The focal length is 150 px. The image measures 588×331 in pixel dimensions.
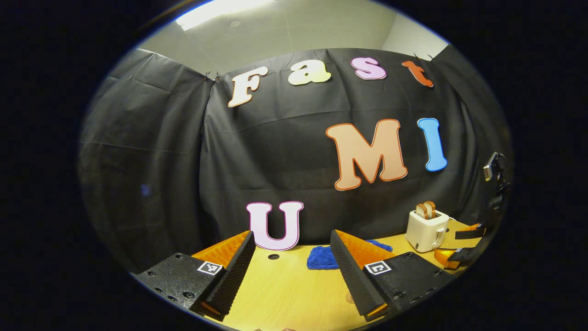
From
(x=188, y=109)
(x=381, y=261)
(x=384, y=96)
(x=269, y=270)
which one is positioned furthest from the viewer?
(x=188, y=109)

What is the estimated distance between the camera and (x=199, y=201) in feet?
2.384

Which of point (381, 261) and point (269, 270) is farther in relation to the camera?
point (269, 270)

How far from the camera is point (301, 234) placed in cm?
62.1

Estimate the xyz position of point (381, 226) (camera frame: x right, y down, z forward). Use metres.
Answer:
(0.401, 0.306, 0.537)

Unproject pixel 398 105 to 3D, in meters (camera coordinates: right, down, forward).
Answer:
(0.514, -0.351, 0.525)

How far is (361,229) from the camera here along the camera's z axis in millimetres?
557

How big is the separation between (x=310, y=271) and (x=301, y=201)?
0.336m

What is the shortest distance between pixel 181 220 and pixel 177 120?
0.652 m

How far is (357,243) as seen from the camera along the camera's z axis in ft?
0.353

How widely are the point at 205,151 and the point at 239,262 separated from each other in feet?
2.827

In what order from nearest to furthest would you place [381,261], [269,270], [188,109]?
[381,261], [269,270], [188,109]

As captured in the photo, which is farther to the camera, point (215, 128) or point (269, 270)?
point (215, 128)

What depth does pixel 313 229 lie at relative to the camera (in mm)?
606

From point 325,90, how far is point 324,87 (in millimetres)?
30

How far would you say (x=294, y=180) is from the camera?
63.4 cm

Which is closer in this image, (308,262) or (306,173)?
(308,262)

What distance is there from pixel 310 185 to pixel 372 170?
271 mm

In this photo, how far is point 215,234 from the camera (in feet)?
2.341

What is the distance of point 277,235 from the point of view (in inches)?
25.07

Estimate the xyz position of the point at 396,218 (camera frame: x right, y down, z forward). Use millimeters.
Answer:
(470, 262, 520)

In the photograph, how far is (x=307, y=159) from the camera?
62.4 cm

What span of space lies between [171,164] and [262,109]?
2.003 ft
